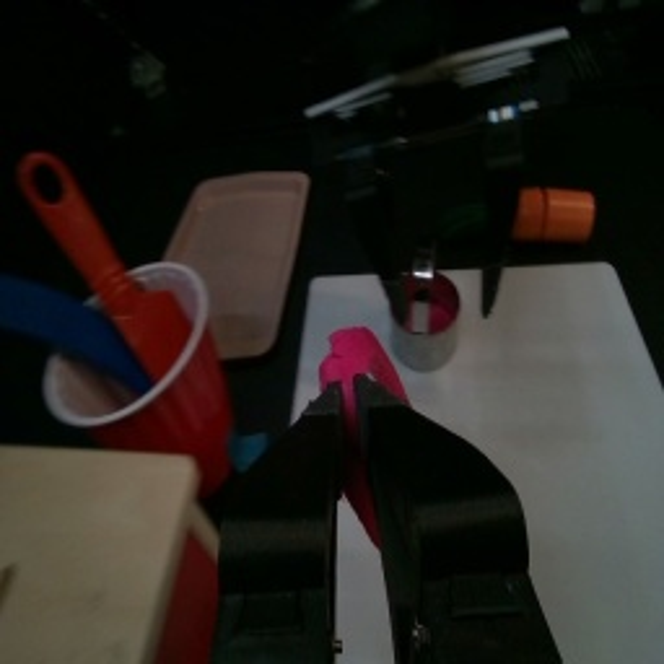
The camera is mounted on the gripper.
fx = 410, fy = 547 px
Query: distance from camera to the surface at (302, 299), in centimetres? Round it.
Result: Depth: 37 centimetres.
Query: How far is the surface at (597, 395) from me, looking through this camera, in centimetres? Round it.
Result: About 28 centimetres.
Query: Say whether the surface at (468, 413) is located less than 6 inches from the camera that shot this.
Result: No
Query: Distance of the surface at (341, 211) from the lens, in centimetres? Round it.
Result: I'd estimate 42 centimetres.
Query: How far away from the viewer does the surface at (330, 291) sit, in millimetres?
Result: Close to 367 millimetres.
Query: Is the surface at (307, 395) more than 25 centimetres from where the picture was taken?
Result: Yes
